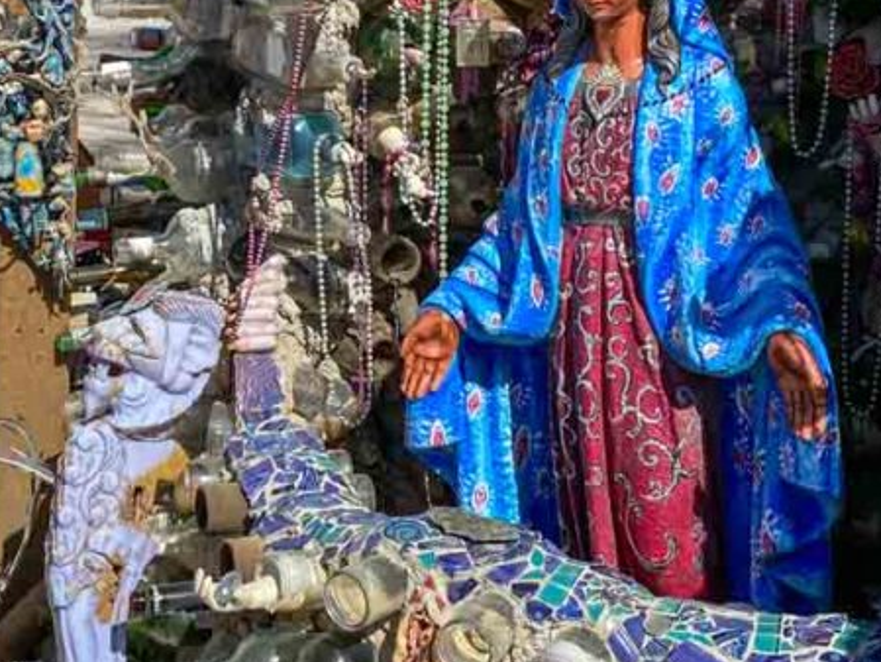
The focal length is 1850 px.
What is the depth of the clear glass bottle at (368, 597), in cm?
434.4
